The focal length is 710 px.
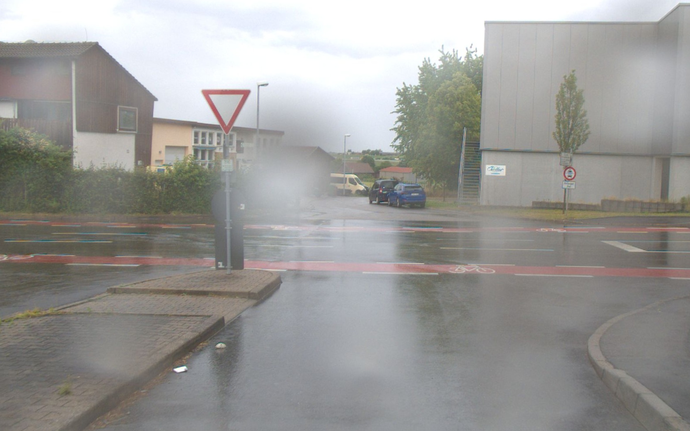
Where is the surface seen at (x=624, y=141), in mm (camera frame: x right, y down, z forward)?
(16595, -4175, 41530)

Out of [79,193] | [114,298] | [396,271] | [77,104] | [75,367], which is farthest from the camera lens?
[77,104]

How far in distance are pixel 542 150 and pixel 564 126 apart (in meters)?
8.60

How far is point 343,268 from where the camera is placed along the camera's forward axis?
597 inches

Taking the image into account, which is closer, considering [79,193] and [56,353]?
[56,353]

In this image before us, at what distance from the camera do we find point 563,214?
1275 inches

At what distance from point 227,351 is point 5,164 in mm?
26302

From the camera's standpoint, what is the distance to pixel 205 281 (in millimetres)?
11594

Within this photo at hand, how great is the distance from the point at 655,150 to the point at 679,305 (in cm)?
3422

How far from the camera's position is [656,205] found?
120 ft

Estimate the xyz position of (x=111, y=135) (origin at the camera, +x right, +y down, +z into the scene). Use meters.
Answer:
(-13.46, -4.40, 41.27)

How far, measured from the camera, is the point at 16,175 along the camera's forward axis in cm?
2986

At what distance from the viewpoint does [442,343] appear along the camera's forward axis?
750cm

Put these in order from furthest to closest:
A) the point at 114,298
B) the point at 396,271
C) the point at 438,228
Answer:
the point at 438,228 → the point at 396,271 → the point at 114,298

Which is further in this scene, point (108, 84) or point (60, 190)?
point (108, 84)

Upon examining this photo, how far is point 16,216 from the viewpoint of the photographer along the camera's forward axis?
2883 cm

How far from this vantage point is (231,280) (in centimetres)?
1159

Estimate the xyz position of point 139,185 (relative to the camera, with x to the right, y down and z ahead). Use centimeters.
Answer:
(-882, -124, 3086)

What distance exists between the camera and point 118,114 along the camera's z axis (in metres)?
41.6

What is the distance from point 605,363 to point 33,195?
93.5ft

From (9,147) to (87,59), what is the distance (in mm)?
10406

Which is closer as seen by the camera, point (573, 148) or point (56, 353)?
point (56, 353)

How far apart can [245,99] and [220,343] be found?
562cm
